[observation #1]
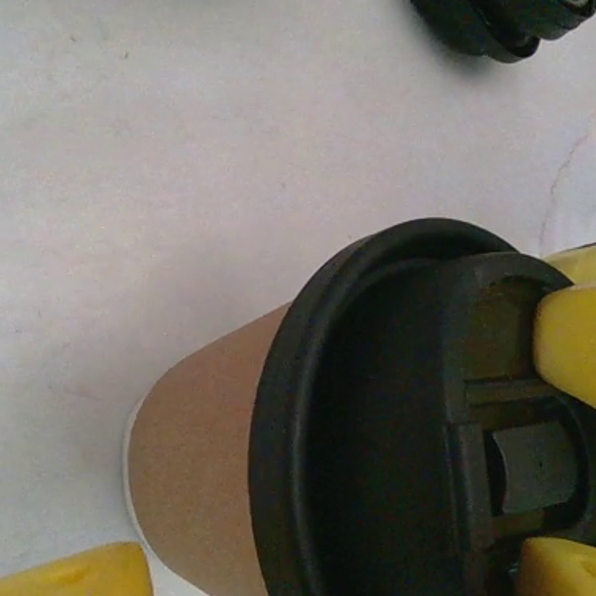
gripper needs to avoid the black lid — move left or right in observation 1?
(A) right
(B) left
B
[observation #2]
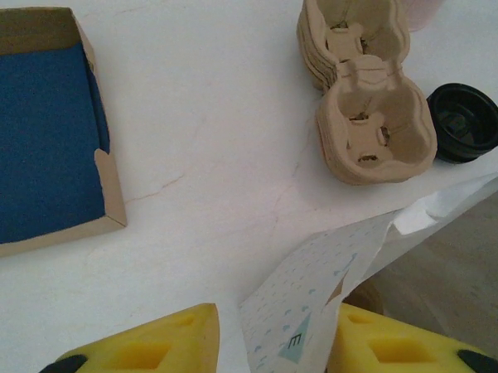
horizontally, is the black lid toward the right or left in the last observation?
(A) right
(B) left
A
